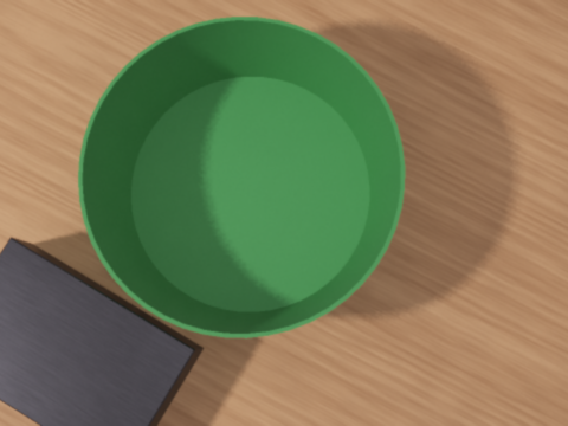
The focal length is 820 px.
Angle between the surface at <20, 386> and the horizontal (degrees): 0
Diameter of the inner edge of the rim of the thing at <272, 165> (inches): 6.2
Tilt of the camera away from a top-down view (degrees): 8
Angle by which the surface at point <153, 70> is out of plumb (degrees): 11
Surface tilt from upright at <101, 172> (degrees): 11
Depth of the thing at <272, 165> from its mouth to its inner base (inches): 2.3
